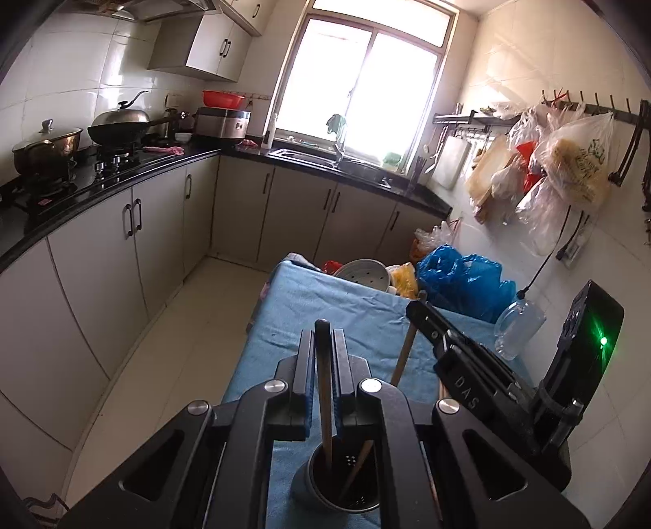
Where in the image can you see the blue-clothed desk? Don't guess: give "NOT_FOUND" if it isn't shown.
column 346, row 309
